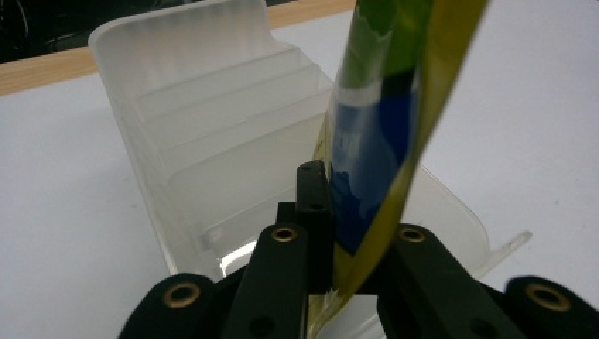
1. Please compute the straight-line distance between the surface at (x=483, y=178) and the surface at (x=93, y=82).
371 mm
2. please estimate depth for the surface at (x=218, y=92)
207 mm
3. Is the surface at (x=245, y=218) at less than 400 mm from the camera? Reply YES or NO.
YES
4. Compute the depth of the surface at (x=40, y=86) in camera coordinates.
297 mm
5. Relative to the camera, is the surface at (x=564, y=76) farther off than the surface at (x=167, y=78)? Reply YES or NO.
YES
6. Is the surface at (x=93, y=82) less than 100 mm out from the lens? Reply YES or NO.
NO
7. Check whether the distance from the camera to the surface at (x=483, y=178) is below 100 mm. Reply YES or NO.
NO
